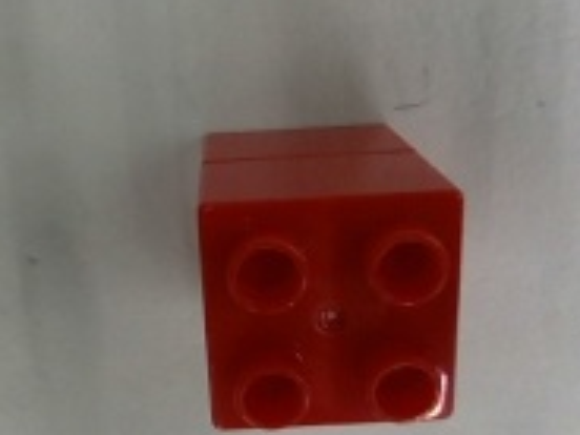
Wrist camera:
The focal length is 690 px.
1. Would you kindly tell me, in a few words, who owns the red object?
Sorry, the photo can't show that.
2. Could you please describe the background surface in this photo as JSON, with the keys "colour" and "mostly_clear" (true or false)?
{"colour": "light grey", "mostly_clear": true}
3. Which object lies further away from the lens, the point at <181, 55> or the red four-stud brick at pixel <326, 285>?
Looks like the point at <181, 55>.
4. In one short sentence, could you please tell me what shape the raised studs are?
The studs are round, with hollow centres.
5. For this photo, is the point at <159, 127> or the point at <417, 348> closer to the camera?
I'd say the point at <417, 348>.
